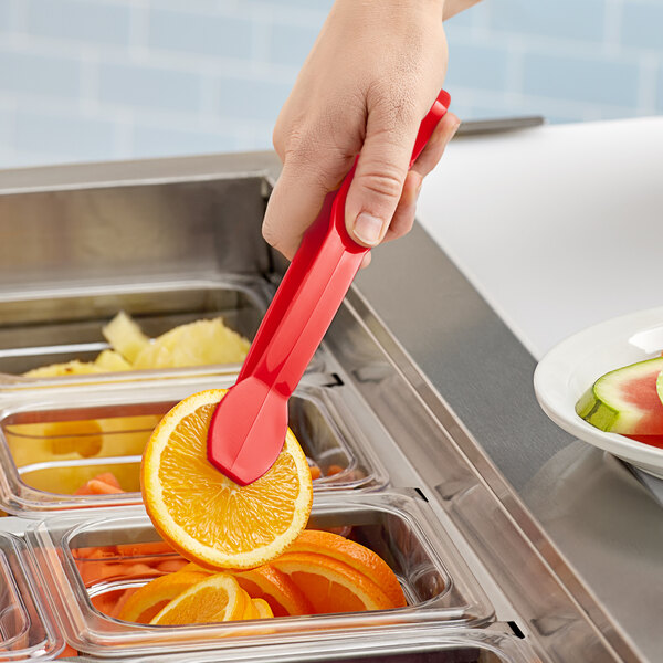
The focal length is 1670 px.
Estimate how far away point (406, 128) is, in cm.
67.8
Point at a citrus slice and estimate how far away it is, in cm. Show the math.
Location: (216, 497)
Opposite edges: (149, 442), (288, 544)
Span in the image = sqrt((288 - 149)**2 + (544 - 442)**2) = 172 px
Real span ~ 6.5 cm
Distance = focal length * real span / span in the image = 1670 * 6.5 / 172 = 63.1 cm
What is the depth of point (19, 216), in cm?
89.5
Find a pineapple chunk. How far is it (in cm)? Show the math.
Location: (195, 346)
Opposite edges: (136, 357), (245, 339)
Span in the image = sqrt((245 - 136)**2 + (357 - 339)**2) = 110 px
Real span ~ 5.7 cm
Distance = focal length * real span / span in the image = 1670 * 5.7 / 110 = 86.5 cm
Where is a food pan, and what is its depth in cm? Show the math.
Location: (344, 631)
Opposite edges: (45, 585), (473, 578)
Span in the image = sqrt((473 - 45)**2 + (585 - 578)**2) = 428 px
Real span ~ 16.2 cm
Distance = focal length * real span / span in the image = 1670 * 16.2 / 428 = 63.2 cm
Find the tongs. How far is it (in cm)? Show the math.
Location: (293, 336)
Opposite edges: (223, 472), (442, 91)
Span in the image = sqrt((442 - 223)**2 + (472 - 91)**2) = 439 px
Real span ~ 16.7 cm
Distance = focal length * real span / span in the image = 1670 * 16.7 / 439 = 63.5 cm
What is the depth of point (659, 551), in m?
0.580
